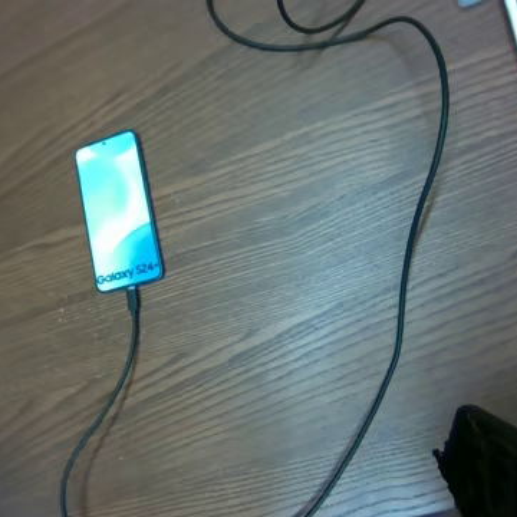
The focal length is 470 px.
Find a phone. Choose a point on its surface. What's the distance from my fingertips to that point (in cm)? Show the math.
Where the fingertips would meet: pixel (223, 427), depth ≈ 9.5 cm
Phone: pixel (124, 246), depth ≈ 47.0 cm
Forward = object depth − fingertip depth = 47.0 − 9.5 = 37.5 cm
Right of the fingertips ≈ -10.0 cm
Down from the fingertips ≈ -4.5 cm
Total distance = √(forward² + right² + down²) = √(37.5² + (-10.0)² + (-4.5)²) = 39.1 cm
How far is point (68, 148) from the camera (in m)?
0.511
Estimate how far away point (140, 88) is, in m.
0.491
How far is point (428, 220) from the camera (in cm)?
39.4
